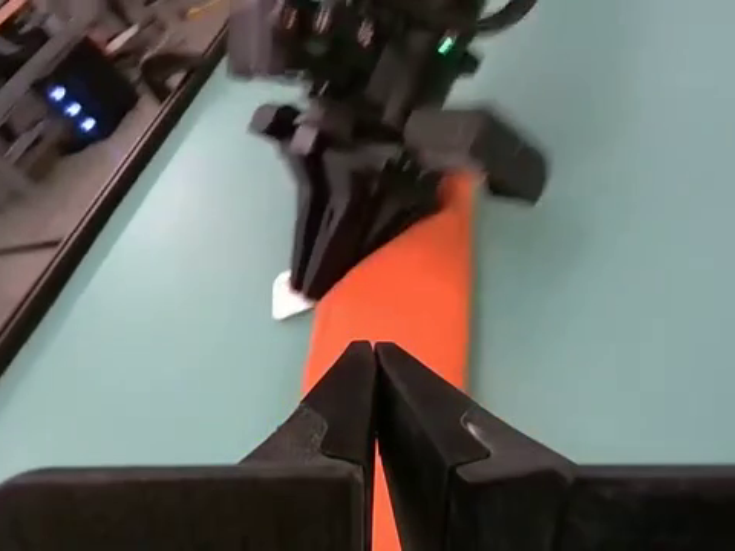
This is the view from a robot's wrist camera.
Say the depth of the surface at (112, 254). Roughly 41.5 centimeters.
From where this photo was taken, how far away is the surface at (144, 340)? 33.3 centimeters or so.
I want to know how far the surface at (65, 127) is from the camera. It's about 300.2 centimeters away.
